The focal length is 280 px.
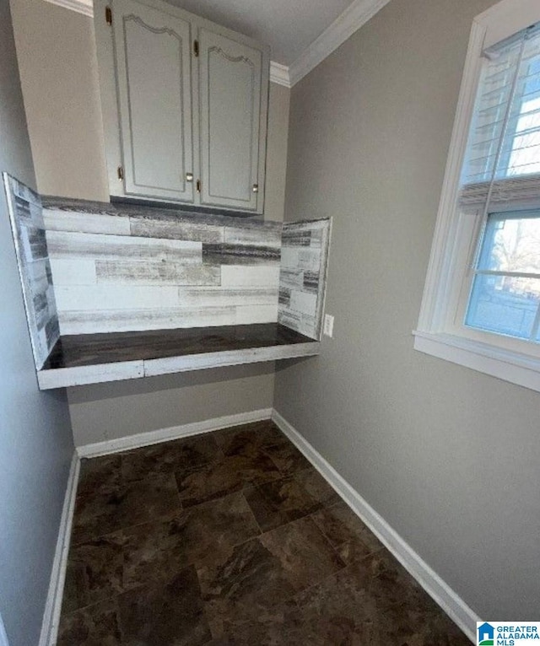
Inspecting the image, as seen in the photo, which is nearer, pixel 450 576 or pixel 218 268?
pixel 450 576

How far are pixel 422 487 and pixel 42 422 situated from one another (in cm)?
166

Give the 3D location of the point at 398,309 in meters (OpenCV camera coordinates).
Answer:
(0.58, -0.06, 1.27)

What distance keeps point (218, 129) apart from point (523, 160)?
54.8 inches

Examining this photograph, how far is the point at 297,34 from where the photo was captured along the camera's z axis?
60.7 inches

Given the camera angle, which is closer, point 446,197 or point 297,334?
point 446,197

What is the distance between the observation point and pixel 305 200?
5.96 feet

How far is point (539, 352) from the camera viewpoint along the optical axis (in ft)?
2.93

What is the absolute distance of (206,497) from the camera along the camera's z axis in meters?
1.63

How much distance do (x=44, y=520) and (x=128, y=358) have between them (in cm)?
68

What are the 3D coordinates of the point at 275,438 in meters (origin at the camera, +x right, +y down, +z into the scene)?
(0.04, 0.90, 2.19)

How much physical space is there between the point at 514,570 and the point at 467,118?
5.09 ft

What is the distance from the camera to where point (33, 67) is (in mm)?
1326

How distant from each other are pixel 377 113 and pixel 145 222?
1.37 meters

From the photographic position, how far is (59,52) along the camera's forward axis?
135 cm

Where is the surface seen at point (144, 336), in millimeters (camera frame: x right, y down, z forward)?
(-760, 79, 1699)

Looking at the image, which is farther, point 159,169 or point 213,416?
point 213,416

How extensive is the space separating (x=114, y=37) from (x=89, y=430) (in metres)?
2.14

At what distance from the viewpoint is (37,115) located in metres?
1.37

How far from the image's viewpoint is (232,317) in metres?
2.07

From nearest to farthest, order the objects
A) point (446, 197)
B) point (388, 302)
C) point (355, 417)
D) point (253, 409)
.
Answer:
point (446, 197), point (388, 302), point (355, 417), point (253, 409)

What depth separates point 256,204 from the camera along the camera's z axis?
174cm

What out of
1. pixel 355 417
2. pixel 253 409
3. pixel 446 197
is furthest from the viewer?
pixel 253 409
